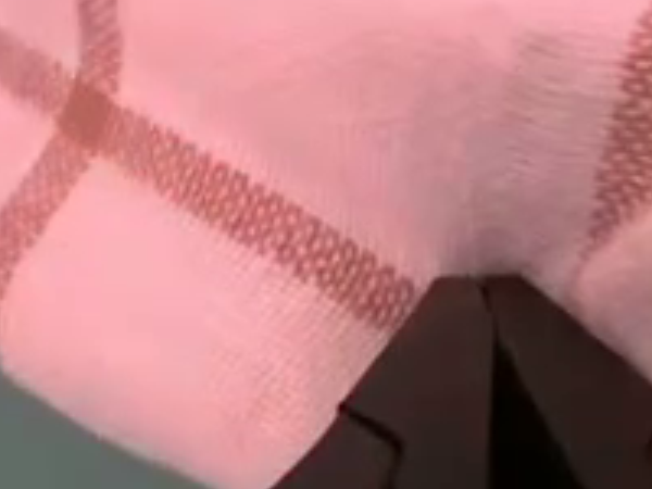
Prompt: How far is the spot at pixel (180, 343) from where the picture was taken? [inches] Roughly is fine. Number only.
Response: 5

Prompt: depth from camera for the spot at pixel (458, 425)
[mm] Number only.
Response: 74

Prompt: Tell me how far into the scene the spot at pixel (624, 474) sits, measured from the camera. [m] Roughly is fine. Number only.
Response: 0.07

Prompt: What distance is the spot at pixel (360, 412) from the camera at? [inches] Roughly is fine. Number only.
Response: 3

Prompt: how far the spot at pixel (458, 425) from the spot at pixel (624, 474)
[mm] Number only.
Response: 12

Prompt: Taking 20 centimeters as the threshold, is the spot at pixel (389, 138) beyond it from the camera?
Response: Nope

